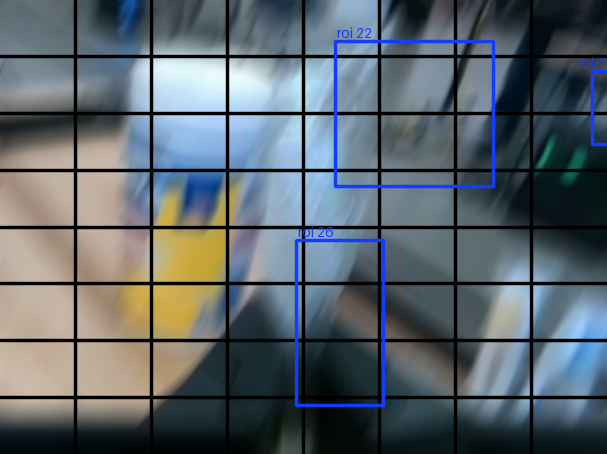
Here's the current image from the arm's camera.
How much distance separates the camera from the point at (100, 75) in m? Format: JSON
{"answer_m": 3.51}
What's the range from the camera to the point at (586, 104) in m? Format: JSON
{"answer_m": 3.24}
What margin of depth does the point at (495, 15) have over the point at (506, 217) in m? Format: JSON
{"answer_m": 0.48}
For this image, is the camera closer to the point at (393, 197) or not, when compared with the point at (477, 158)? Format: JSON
{"answer": true}
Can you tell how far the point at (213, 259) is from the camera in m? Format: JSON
{"answer_m": 0.36}
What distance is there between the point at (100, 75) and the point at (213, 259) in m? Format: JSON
{"answer_m": 3.62}
